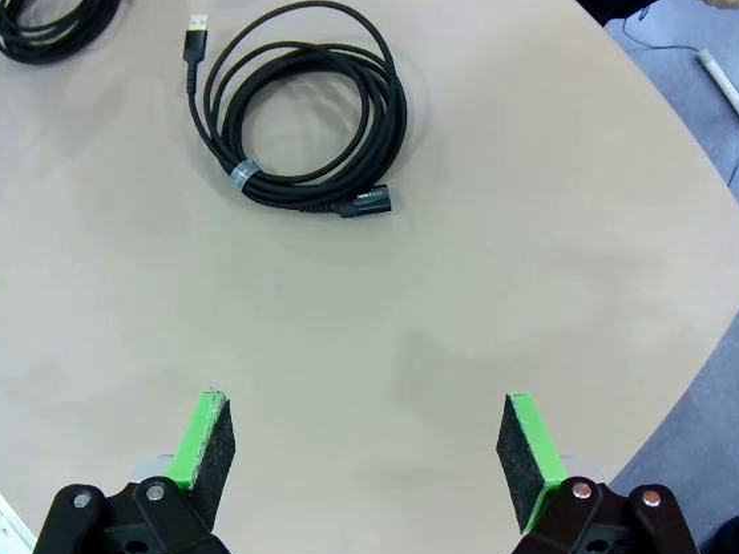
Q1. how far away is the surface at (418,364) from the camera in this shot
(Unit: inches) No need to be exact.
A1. 12 in

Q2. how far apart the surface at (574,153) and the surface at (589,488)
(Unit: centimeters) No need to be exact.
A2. 28 cm

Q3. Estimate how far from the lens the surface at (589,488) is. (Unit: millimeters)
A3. 88 mm

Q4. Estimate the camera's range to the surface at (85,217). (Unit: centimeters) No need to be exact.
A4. 29 cm

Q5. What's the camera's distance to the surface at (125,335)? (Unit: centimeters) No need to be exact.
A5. 28 cm

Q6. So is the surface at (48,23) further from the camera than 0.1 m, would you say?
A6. Yes

